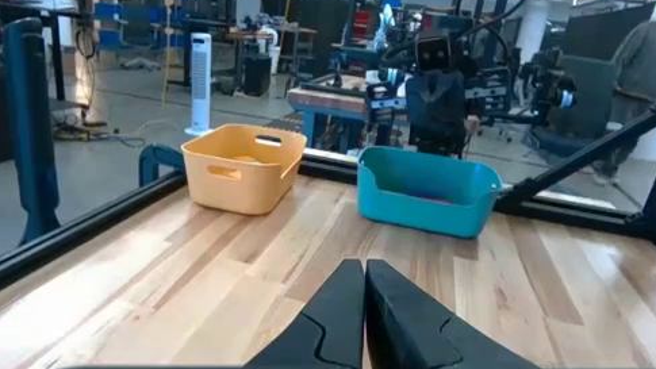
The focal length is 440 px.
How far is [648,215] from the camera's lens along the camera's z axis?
0.68 m

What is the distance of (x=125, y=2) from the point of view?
460.8 centimetres

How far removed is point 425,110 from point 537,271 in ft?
0.81

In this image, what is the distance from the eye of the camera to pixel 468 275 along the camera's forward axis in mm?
517

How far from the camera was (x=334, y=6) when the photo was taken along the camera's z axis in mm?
4470

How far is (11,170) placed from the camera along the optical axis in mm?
2848

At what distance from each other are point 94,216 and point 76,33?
471.4 centimetres

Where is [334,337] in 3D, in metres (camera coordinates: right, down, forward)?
(0.001, 0.023, 0.065)

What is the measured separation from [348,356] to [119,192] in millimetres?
2983

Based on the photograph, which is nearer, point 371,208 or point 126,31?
point 371,208

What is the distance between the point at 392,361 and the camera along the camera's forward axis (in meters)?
0.08

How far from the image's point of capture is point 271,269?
0.48 meters

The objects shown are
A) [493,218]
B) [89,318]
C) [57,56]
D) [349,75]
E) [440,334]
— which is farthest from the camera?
[57,56]

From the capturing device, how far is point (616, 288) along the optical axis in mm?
527

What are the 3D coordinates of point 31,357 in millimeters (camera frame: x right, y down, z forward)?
(-223, 130, 320)

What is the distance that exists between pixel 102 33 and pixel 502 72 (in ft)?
16.45

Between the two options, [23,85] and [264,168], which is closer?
[264,168]

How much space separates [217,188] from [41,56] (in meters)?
1.55

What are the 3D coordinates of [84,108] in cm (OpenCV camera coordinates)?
(-229.1, -71.0, 412.6)

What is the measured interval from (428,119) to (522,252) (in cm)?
22.7

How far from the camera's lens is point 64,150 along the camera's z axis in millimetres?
3330

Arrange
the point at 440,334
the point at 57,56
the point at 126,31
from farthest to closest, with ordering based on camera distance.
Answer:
the point at 126,31 > the point at 57,56 > the point at 440,334

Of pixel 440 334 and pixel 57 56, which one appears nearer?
pixel 440 334
